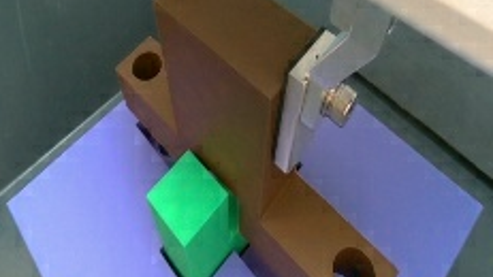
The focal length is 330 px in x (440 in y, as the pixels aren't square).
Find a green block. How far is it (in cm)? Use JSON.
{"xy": [195, 216], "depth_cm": 16.4}
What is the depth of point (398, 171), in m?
0.229
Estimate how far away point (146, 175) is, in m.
0.239
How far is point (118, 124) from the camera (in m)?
0.259
